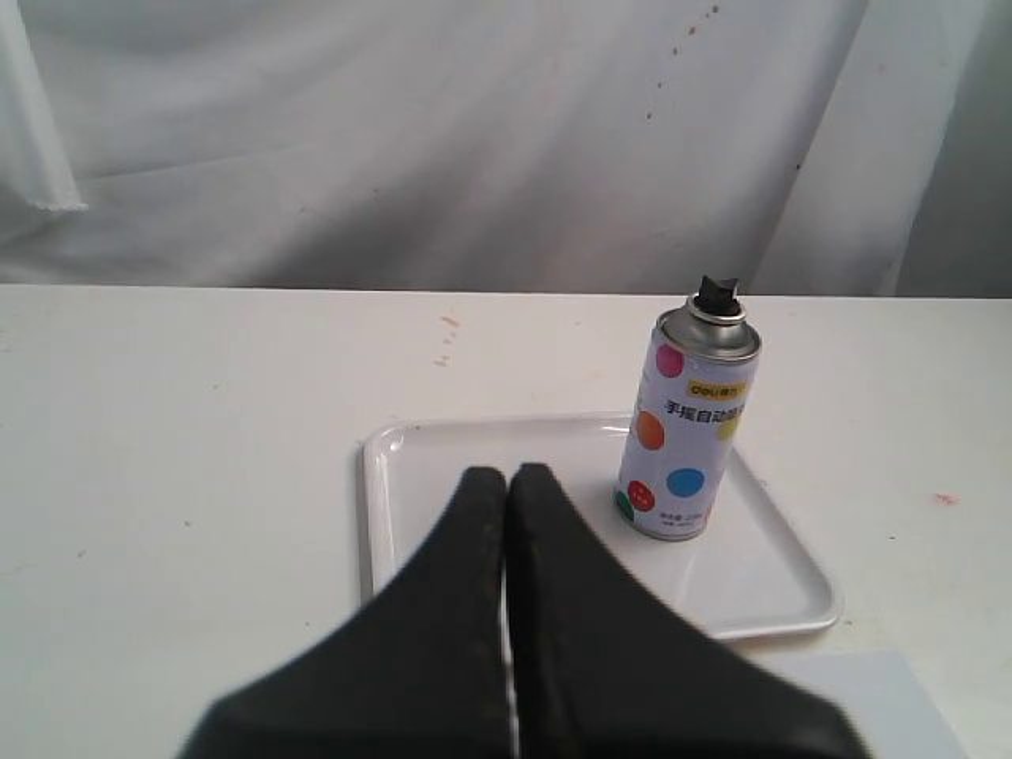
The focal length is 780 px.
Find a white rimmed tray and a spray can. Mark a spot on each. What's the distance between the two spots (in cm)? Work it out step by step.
White rimmed tray: at (747, 581), depth: about 46.4 cm
Spray can: at (701, 362), depth: about 42.4 cm
Difference across the image: about 13.5 cm
Depth difference = 46.4 - 42.4 = 4.0 cm
Straight-line distance = sqrt(difference across the image^2 + depth difference^2) = sqrt(13.5^2 + 4.0^2) = 14.1 cm
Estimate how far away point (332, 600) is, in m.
0.422
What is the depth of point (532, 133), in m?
0.811
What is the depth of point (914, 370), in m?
0.700
